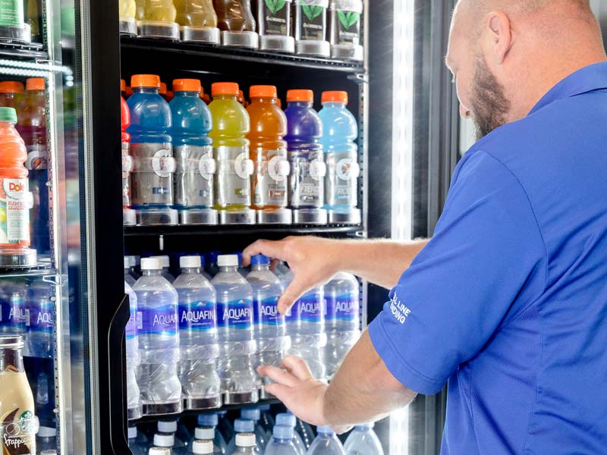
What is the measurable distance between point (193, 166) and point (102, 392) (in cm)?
75

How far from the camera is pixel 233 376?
7.39 feet

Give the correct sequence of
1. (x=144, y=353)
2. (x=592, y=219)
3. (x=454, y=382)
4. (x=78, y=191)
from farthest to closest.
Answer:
(x=144, y=353)
(x=78, y=191)
(x=454, y=382)
(x=592, y=219)

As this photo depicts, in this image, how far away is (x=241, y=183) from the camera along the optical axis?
2.21 meters

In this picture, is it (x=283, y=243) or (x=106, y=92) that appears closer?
(x=106, y=92)

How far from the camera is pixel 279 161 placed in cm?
228

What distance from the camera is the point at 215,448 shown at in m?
2.40

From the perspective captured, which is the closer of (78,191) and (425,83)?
(78,191)

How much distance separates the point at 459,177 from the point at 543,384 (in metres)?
0.39

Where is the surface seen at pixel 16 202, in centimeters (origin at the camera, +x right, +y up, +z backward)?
(-71, 6, -176)

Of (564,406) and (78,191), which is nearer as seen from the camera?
(564,406)

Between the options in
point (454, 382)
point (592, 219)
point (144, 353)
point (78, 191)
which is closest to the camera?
point (592, 219)

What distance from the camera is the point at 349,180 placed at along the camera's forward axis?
8.00 ft

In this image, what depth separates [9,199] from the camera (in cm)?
176

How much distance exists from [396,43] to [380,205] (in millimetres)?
553

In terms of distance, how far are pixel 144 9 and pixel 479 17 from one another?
1.05 m

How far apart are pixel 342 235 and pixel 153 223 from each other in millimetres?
825

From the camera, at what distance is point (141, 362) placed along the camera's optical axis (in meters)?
2.10

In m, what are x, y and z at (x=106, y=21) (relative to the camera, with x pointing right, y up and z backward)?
(-0.46, 0.48, -1.67)

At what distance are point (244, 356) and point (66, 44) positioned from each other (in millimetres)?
1084

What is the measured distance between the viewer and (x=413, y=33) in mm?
2385

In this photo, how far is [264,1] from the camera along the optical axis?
2225 mm

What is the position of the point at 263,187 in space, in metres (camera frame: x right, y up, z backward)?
(-0.13, 0.13, -2.28)
